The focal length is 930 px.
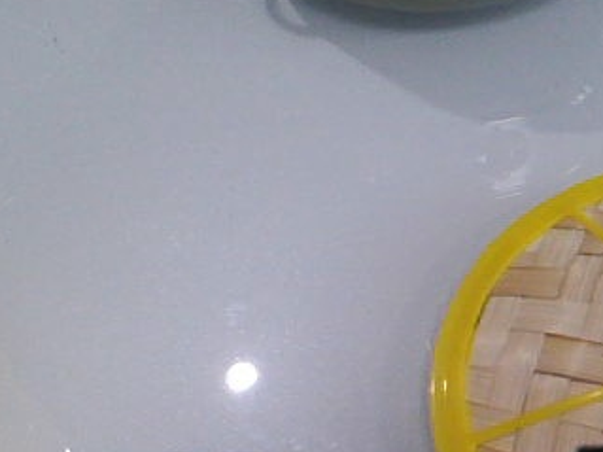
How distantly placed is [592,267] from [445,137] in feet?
0.405

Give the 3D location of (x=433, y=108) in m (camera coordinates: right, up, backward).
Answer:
(0.068, 0.060, -0.477)

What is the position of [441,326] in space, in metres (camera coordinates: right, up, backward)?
(0.057, -0.041, -0.378)

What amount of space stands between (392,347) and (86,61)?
0.267 m

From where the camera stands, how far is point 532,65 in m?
0.481

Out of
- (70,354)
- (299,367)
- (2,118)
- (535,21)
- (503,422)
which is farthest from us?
(2,118)

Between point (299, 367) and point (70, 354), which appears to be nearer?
point (299, 367)

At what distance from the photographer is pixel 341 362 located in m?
0.398

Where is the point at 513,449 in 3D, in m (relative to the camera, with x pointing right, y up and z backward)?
(0.077, -0.082, -0.333)

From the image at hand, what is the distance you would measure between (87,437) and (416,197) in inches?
7.19

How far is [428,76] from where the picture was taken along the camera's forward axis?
0.492m

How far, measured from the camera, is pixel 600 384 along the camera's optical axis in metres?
0.330

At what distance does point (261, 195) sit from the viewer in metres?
0.465

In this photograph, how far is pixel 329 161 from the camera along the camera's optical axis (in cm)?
47.0

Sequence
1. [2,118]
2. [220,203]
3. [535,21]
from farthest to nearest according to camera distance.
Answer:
[2,118] → [535,21] → [220,203]

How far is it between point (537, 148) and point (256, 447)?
197 millimetres

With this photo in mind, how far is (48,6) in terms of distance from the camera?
0.592 m

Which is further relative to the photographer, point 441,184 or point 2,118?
point 2,118

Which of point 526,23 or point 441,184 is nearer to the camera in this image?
point 441,184

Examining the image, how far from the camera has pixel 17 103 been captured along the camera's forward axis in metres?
0.543

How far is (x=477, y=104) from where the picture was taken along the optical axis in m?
0.472

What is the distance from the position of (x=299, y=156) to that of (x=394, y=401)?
0.149 metres

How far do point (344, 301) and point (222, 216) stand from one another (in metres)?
0.083
